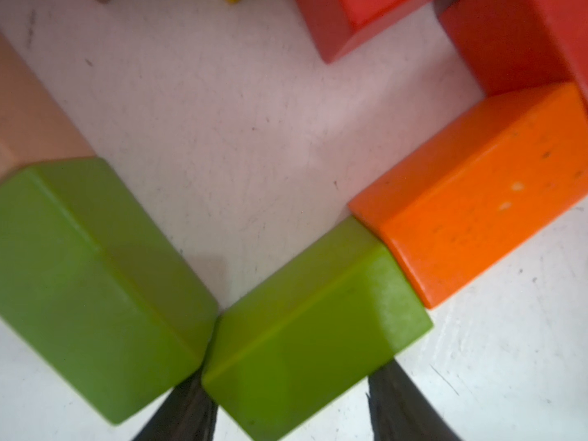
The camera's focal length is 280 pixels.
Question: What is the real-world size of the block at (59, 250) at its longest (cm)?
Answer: 6.0

